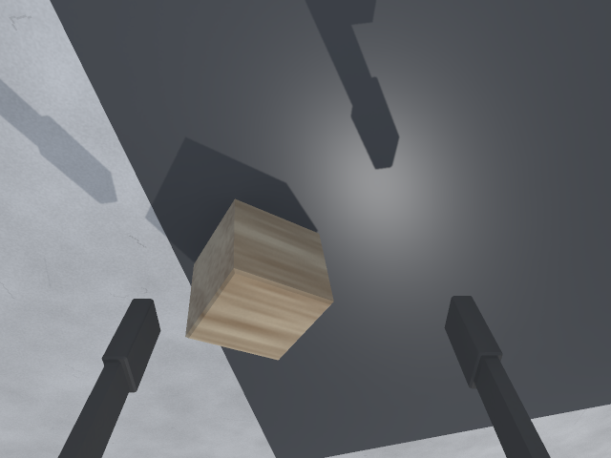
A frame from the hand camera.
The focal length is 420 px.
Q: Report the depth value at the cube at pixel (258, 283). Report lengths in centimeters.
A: 11.7 centimetres
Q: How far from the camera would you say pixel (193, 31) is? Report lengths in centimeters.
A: 10.5 centimetres
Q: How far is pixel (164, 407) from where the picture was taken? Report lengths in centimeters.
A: 21.9 centimetres
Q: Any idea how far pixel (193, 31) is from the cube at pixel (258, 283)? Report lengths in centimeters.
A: 6.7 centimetres
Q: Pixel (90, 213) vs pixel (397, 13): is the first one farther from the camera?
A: Yes
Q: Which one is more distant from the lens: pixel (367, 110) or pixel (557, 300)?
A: Pixel (557, 300)
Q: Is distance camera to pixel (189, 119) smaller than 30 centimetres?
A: Yes
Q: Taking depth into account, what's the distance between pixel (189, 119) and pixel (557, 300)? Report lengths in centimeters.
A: 18.2 centimetres
